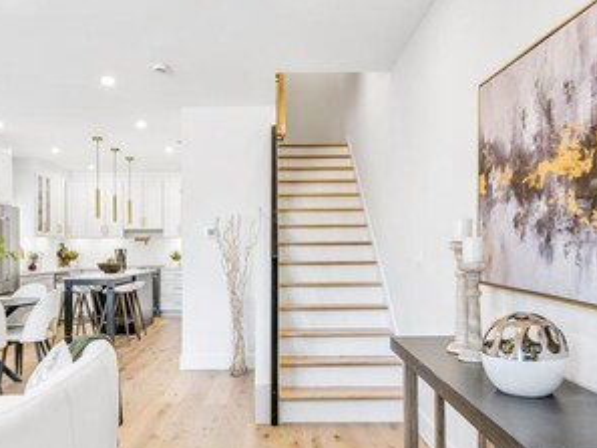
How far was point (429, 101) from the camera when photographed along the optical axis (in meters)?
3.71

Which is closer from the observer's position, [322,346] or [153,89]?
[322,346]

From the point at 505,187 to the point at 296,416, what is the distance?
245cm

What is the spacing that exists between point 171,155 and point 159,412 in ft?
17.3

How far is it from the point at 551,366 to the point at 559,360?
1.3 inches

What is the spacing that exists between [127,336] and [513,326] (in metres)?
6.78

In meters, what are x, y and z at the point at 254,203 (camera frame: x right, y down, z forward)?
(-0.47, -0.20, 5.92)

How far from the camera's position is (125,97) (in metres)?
5.60

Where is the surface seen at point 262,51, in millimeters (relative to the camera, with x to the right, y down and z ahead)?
(-286, -1315, 4398)

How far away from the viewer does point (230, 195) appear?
233 inches

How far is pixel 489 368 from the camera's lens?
69.3 inches

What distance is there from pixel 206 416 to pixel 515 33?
3.26 metres

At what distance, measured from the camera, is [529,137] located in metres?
2.15

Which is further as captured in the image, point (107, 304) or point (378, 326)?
point (107, 304)

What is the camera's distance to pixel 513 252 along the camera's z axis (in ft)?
7.42

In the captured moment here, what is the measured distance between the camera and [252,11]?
144 inches

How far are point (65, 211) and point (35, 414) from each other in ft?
28.8

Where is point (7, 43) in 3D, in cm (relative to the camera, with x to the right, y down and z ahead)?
(-212, -131, 410)

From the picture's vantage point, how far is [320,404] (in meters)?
4.06

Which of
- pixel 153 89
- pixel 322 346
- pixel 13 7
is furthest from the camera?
pixel 153 89

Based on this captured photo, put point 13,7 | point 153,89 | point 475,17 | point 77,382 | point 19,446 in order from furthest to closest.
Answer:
point 153,89
point 13,7
point 475,17
point 77,382
point 19,446

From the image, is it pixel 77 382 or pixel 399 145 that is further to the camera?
pixel 399 145

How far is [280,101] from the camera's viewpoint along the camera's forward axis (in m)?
5.07
